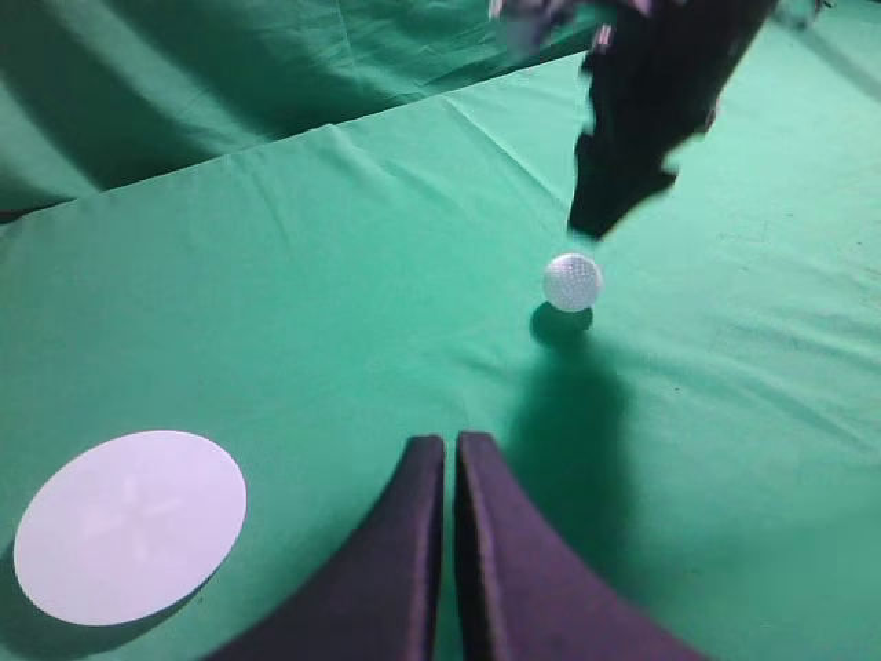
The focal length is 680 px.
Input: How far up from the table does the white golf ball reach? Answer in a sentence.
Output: As it sits, the white golf ball is 3.8 centimetres tall.
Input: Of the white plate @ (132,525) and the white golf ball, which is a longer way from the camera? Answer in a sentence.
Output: Comparing the white plate @ (132,525) with the white golf ball, the object at greater depth is the white golf ball.
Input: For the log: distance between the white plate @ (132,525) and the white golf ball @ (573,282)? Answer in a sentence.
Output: The actual distance between the white plate @ (132,525) and the white golf ball @ (573,282) is close to 30.1 centimetres.
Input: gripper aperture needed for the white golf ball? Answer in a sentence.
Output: To fit around the white golf ball, the fingers should spread 3.8 centimetres.
